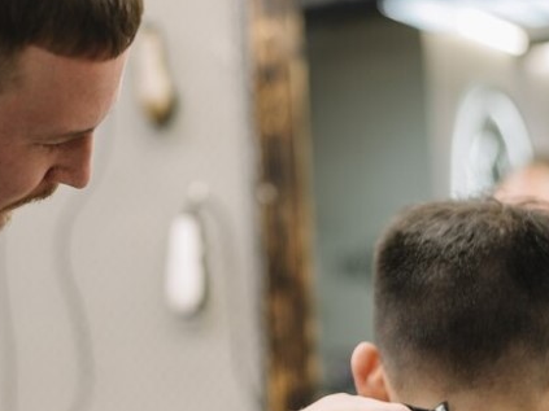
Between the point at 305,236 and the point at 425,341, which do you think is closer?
the point at 425,341

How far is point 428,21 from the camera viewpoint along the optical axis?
6.42m

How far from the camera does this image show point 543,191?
4.33 meters

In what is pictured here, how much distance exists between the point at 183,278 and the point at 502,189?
3.45 feet

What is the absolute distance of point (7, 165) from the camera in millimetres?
1180

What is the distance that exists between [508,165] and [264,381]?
11.3 feet

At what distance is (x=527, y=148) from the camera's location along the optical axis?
7766 mm

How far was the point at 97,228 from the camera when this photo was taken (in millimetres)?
4249

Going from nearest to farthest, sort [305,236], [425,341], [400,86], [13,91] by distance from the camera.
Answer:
[13,91] < [425,341] < [305,236] < [400,86]

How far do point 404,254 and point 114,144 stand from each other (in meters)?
2.59

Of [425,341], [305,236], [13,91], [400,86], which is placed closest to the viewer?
[13,91]

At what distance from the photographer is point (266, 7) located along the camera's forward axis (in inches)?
162

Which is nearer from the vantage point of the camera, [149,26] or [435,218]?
[435,218]

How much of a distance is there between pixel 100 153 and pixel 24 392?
80 centimetres

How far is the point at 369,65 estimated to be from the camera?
20.2 ft

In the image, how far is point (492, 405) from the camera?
5.36 ft

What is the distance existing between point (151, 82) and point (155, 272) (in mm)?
591

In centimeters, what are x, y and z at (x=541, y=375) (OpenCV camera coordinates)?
(32, 21, 166)

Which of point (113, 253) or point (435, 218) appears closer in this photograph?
point (435, 218)

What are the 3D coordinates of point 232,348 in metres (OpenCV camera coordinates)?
(-0.13, 0.43, 4.11)

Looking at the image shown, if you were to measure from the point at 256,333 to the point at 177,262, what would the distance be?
1.06ft

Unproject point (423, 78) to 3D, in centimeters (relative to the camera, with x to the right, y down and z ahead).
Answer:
(68, -58, 625)

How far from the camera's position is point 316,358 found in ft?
13.4
